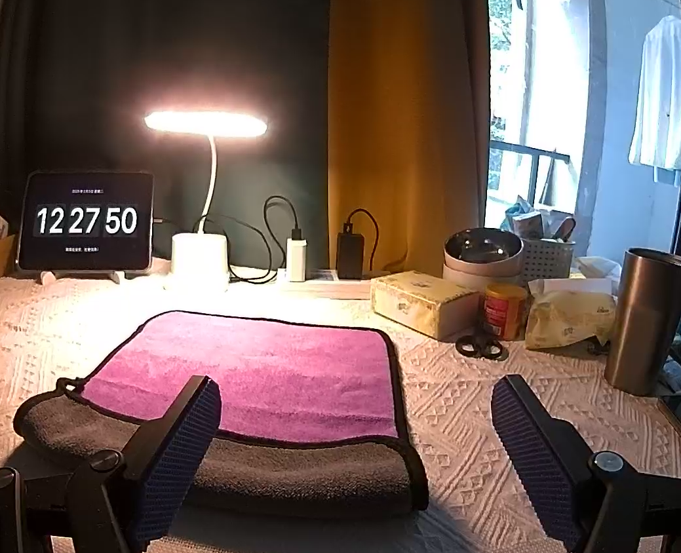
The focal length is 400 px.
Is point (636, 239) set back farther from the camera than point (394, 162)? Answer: Yes
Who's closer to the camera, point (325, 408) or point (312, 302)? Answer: point (325, 408)
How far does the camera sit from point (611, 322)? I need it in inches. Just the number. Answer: 16.1
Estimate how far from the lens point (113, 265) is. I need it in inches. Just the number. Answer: 23.6
